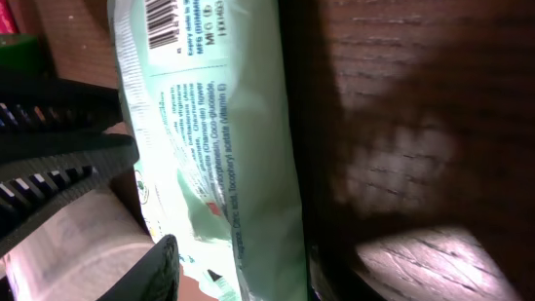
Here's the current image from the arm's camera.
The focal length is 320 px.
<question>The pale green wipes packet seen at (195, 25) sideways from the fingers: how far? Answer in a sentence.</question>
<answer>The lateral offset of the pale green wipes packet from the gripper fingertips is 0.9 cm to the left.</answer>
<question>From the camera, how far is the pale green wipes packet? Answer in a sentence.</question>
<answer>The estimated depth of the pale green wipes packet from the camera is 6.7 cm.</answer>
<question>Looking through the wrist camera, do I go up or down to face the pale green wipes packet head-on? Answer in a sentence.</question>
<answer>To aim directly at the pale green wipes packet, the end effector must shift, in its own camera frame, up.</answer>
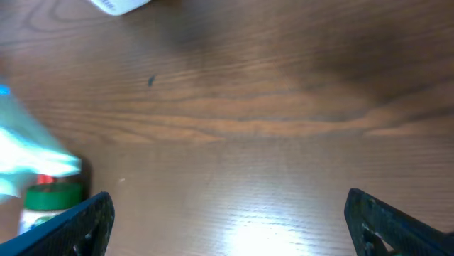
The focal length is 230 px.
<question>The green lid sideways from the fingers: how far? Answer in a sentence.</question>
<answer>The lateral offset of the green lid from the gripper fingertips is 23.0 cm to the left.</answer>
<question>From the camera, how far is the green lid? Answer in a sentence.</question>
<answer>The estimated depth of the green lid from the camera is 30.5 cm.</answer>
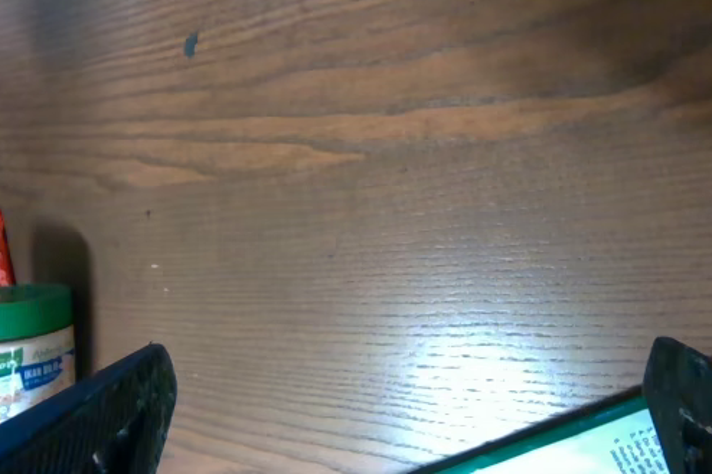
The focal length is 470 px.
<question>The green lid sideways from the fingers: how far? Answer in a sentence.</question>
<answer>The lateral offset of the green lid from the gripper fingertips is 24.0 cm to the left.</answer>
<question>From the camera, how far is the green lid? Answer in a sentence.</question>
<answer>The estimated depth of the green lid from the camera is 29.5 cm.</answer>
